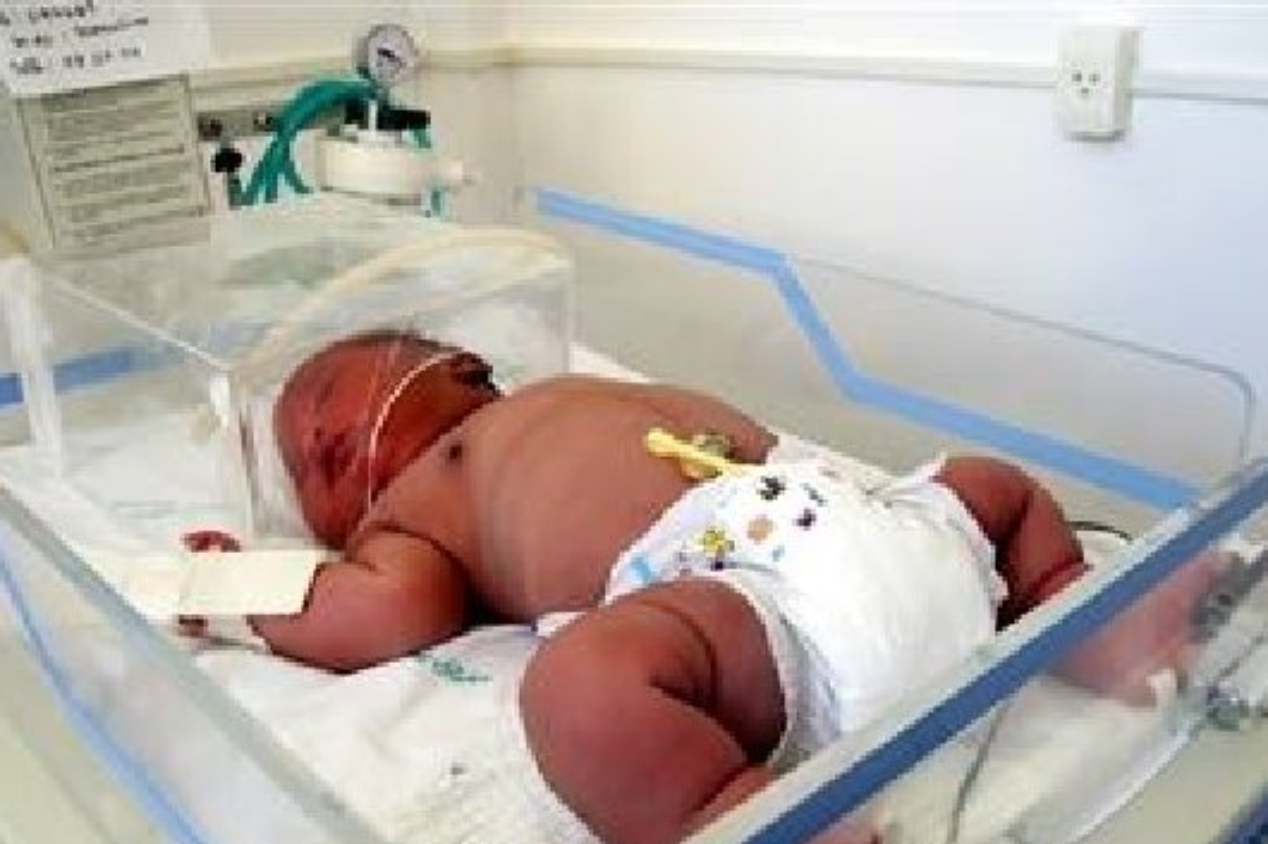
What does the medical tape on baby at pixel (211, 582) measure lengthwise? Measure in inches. In real life, the medical tape on baby at pixel (211, 582) is about 4.1 inches long.
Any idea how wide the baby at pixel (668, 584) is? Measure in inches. Side to side, the width of the baby at pixel (668, 584) is about 8.0 inches.
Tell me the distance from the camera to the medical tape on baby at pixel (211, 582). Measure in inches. From the lens, the medical tape on baby at pixel (211, 582) is about 40.1 inches away.
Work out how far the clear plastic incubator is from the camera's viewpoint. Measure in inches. The camera sees the clear plastic incubator at a depth of 36.0 inches.
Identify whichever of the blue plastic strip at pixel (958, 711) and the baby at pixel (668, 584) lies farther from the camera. Between the blue plastic strip at pixel (958, 711) and the baby at pixel (668, 584), the object deeper in the scene is the baby.
